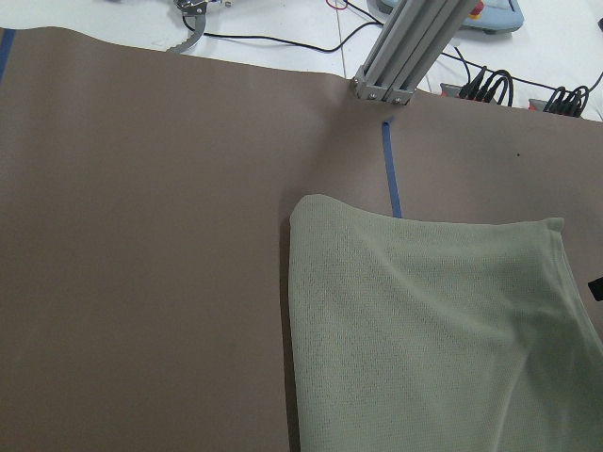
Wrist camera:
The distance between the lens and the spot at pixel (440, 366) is 40.8 centimetres.
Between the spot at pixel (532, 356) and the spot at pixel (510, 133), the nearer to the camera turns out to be the spot at pixel (532, 356).
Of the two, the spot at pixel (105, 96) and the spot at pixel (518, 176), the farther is the spot at pixel (518, 176).
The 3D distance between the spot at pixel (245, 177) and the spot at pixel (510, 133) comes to 36.1 centimetres.
